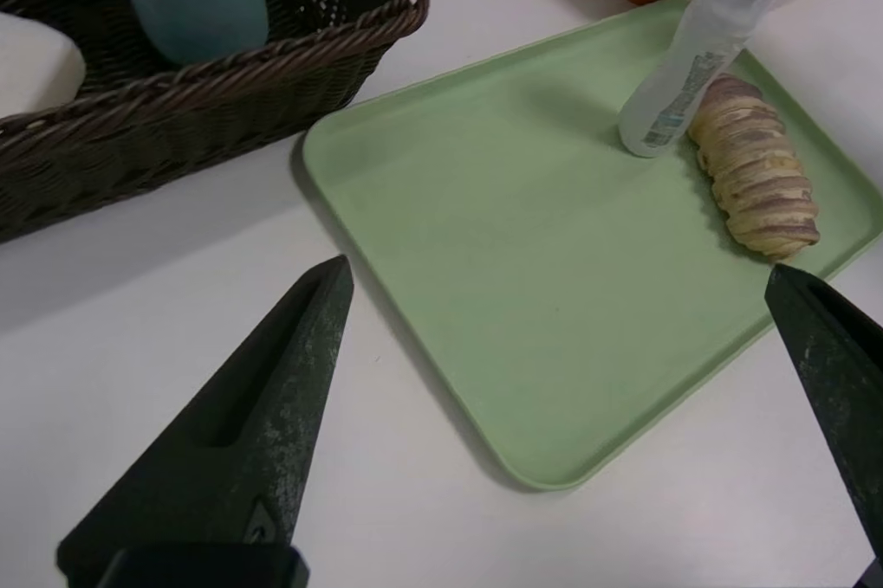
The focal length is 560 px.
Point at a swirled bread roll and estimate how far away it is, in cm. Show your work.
Location: (747, 153)
Edge pixels: (712, 185), (793, 149)
Apparent span = √((793 - 712)² + (185 - 149)²) = 89 px
Actual span ≈ 6.1 cm
Distance from the camera = focal length × actual span / apparent span = 560 × 6.1 / 89 = 38.4 cm
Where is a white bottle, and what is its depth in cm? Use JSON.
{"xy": [723, 12], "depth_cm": 30.4}
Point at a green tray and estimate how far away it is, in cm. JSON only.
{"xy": [570, 279], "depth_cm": 35.4}
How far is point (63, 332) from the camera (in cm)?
27.7
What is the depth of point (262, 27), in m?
0.321
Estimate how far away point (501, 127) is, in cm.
39.3
